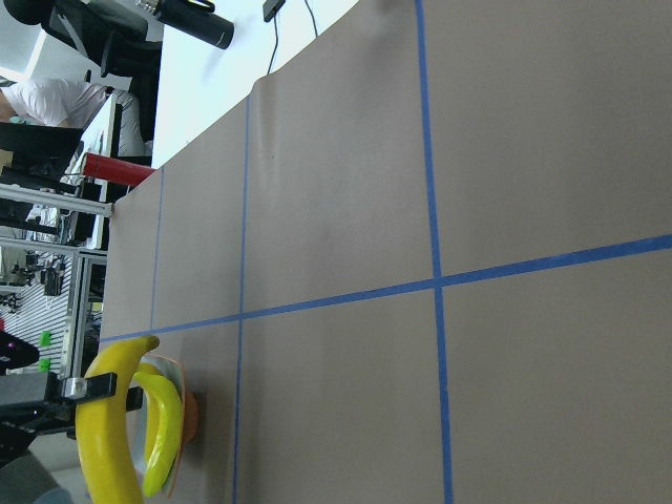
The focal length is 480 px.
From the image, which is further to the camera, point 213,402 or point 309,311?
point 213,402

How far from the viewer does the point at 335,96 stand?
2.215 ft

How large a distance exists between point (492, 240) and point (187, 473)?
70.5 cm

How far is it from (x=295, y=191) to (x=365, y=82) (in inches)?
7.38

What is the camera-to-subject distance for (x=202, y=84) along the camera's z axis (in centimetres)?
133.2

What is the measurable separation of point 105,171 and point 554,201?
1.238 metres

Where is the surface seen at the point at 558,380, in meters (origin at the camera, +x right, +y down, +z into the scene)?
(0.179, 0.105, 0.391)

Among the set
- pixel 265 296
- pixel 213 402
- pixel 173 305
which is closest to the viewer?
pixel 265 296

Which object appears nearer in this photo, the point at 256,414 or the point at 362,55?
the point at 362,55

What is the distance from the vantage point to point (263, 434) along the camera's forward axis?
699 millimetres

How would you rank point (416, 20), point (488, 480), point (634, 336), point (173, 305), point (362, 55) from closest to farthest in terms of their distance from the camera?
point (634, 336), point (488, 480), point (416, 20), point (362, 55), point (173, 305)

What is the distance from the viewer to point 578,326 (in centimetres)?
38.5

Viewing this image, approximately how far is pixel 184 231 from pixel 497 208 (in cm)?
73.9

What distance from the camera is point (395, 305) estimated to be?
0.538 metres

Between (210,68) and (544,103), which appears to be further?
(210,68)

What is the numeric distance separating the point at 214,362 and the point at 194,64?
940 mm

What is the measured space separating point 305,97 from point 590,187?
0.464 metres

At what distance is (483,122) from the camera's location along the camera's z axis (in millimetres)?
481

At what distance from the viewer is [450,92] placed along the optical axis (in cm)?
51.7

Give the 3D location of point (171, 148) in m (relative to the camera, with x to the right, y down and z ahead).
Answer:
(-0.489, -0.303, 1.439)

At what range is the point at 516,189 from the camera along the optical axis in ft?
1.455

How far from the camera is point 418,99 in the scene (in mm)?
553

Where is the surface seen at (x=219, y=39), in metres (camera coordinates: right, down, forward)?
(-0.295, -0.535, 1.225)
